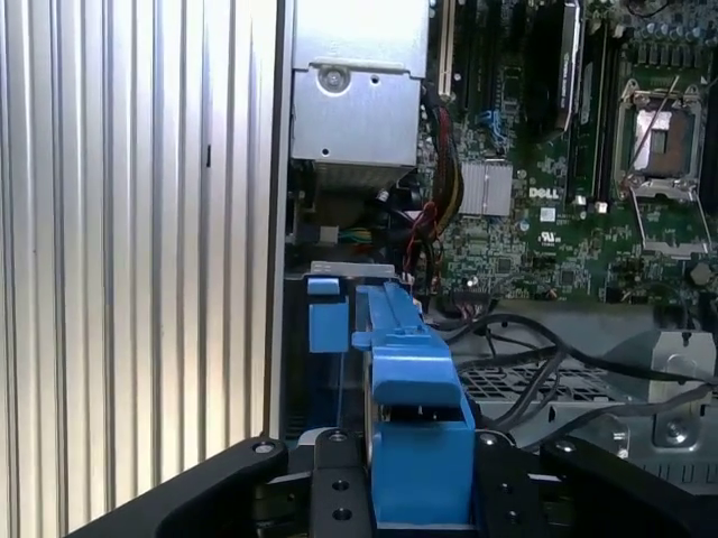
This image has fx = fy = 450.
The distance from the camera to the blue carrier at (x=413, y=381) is 0.098 m.
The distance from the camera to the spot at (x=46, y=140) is 0.360 m.
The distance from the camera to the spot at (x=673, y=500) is 0.088 m.
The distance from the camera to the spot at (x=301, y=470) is 0.109 m.
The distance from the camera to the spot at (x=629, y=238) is 0.388 m.
